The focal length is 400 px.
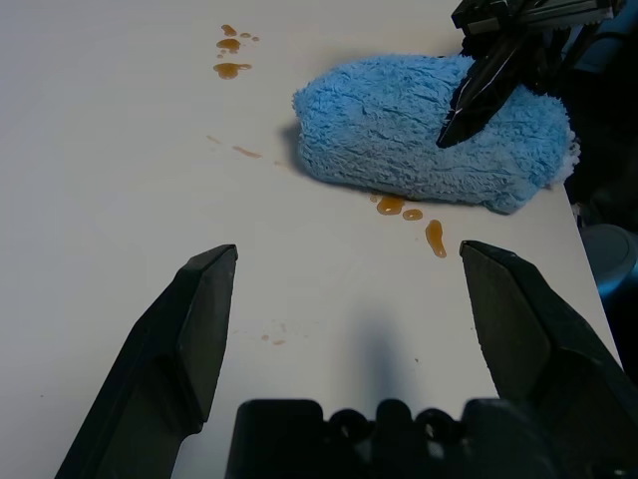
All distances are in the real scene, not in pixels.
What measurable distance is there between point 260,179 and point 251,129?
4.6 cm

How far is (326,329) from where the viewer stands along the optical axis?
0.535 ft

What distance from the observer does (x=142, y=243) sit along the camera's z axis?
0.18 meters

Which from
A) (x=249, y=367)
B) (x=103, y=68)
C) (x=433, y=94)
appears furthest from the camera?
(x=103, y=68)

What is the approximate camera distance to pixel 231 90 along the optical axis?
267 mm

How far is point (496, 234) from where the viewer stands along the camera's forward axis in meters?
0.21

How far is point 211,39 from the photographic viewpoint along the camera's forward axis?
309 millimetres

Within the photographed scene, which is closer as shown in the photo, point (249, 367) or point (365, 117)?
point (249, 367)

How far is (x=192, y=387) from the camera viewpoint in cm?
8.3

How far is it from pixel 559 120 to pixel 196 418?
0.24 meters

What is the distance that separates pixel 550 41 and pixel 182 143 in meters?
0.22

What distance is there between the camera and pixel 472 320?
0.577 feet

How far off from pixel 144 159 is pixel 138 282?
0.263 feet

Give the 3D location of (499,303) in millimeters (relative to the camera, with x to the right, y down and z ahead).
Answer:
(45, 16, 98)

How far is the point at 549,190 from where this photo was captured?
0.810ft

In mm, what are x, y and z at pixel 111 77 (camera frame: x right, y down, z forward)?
(-136, -107, 255)

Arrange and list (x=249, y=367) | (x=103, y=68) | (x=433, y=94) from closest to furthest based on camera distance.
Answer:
(x=249, y=367) → (x=433, y=94) → (x=103, y=68)

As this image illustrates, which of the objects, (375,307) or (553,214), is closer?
(375,307)

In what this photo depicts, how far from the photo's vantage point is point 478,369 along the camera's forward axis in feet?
0.53

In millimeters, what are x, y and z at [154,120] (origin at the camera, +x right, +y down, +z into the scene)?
(-99, -72, 233)

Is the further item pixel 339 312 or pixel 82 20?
pixel 82 20

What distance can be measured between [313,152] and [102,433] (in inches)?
6.74

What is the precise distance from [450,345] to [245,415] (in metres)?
0.13
